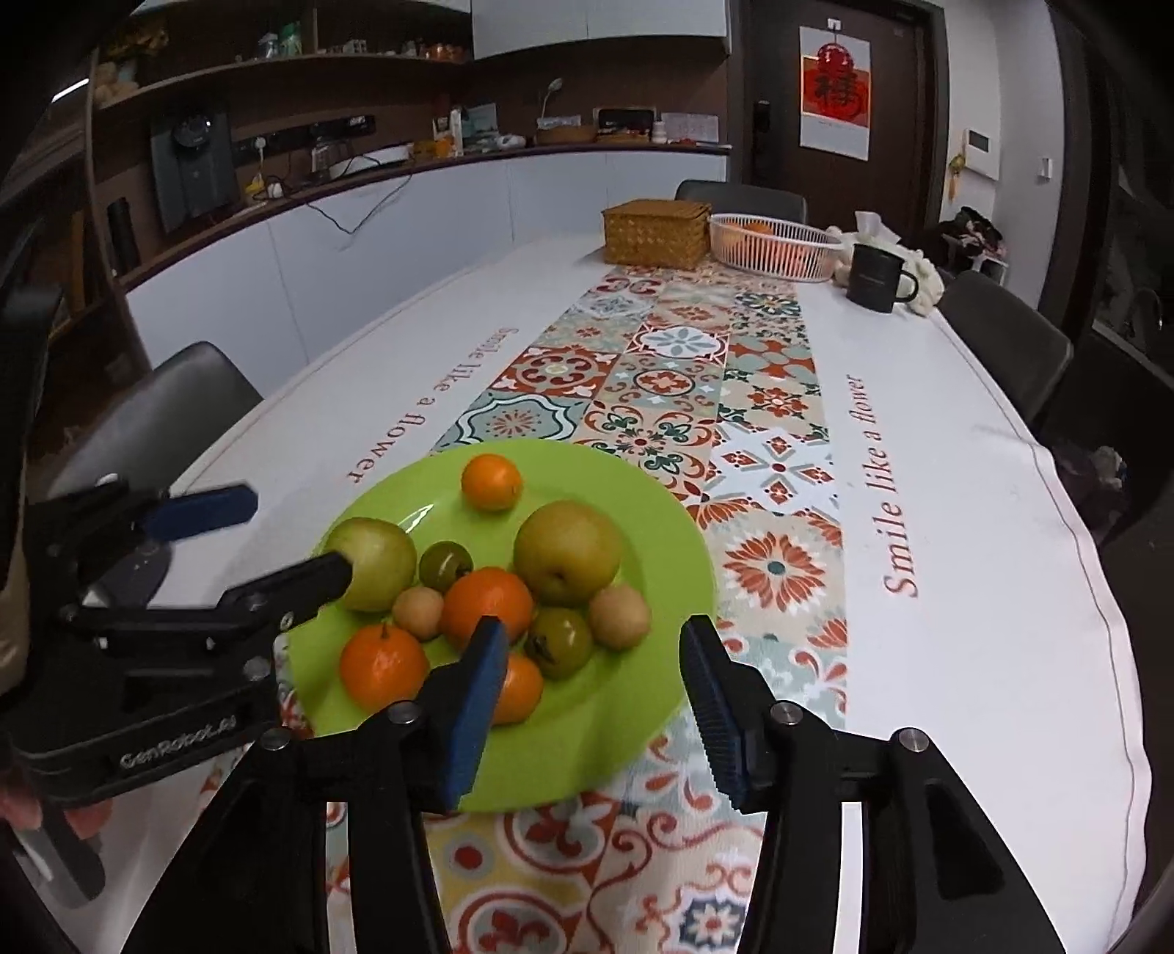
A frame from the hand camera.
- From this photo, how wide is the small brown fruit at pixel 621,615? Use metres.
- Around 0.028 m, I'd say.
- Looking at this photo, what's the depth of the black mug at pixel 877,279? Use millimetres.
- It's 525 mm away.
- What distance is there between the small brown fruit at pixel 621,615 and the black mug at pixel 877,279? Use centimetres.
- 66.6 cm or so.
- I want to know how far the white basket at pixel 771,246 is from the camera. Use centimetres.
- Roughly 59.8 cm from the viewpoint.
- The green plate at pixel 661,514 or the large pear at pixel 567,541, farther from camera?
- The green plate is farther.
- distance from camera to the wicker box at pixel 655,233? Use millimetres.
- Approximately 628 mm.
